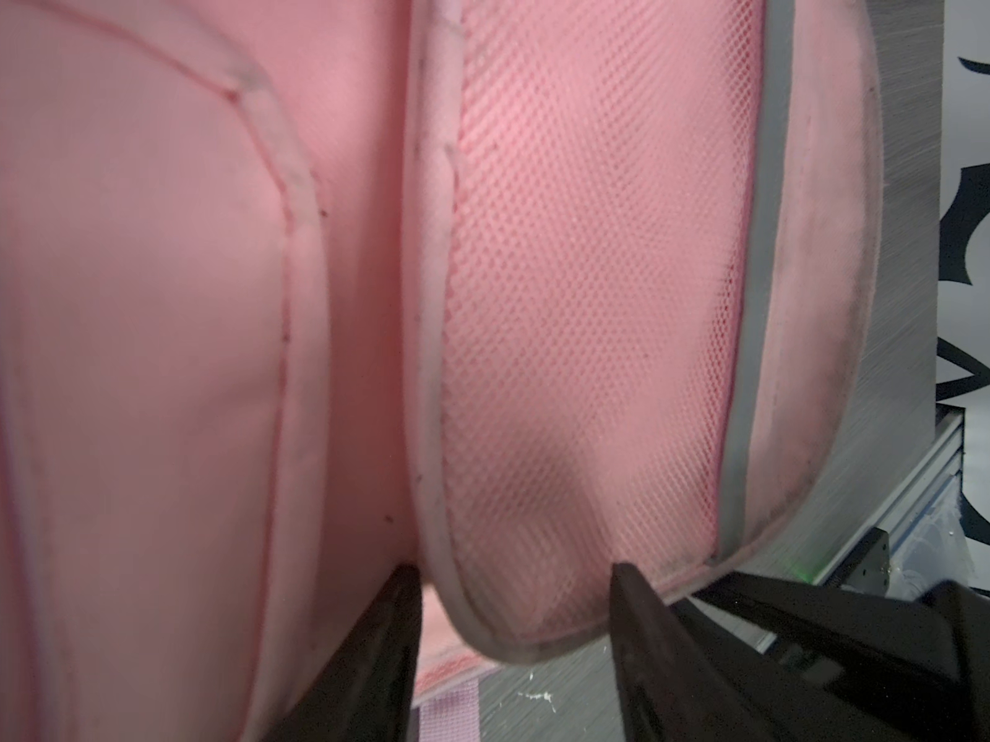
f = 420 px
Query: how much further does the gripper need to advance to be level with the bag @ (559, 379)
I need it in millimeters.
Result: 17 mm forward.
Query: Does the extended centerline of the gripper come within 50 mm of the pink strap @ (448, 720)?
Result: No.
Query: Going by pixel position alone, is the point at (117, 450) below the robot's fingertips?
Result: No.
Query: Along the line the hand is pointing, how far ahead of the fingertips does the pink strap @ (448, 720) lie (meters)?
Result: Approximately 0.038 m.
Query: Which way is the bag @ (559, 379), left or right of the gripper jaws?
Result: Right, I think.
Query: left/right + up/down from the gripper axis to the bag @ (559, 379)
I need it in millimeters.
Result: You'd move 12 mm right and 43 mm up.
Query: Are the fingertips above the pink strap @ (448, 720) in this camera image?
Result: Yes.
